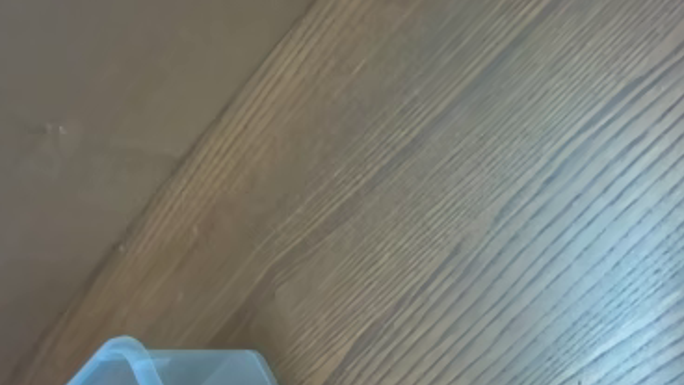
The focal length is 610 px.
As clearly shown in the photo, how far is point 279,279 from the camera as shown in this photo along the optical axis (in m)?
0.532

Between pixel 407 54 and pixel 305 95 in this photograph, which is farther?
pixel 305 95

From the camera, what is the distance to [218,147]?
0.591 m

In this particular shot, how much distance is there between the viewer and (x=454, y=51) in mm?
462

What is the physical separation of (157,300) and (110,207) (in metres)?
0.100

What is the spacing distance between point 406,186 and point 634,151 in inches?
6.74

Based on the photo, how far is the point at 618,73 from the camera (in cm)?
38.9

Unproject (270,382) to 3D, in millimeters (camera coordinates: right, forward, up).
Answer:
(-60, 522, -164)

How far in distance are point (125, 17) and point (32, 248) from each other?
25.7 centimetres

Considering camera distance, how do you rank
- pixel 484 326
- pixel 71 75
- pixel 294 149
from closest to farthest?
pixel 484 326, pixel 71 75, pixel 294 149

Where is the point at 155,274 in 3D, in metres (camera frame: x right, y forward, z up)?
(-0.183, 0.622, -0.082)

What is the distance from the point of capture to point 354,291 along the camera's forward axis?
0.487m

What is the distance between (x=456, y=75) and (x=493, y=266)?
0.148 metres

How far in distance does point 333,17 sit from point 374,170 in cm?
14.2

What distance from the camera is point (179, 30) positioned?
50.4 centimetres

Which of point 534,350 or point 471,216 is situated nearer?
point 534,350

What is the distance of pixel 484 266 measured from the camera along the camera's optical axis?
0.426m

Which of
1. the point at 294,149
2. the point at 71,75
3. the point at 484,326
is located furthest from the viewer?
the point at 294,149

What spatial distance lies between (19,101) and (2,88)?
1.6 centimetres

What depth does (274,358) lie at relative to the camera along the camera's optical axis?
525mm

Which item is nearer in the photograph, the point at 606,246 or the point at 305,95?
the point at 606,246

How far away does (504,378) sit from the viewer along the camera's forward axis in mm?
408

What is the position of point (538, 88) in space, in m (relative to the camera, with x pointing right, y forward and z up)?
(0.140, 0.420, 0.074)
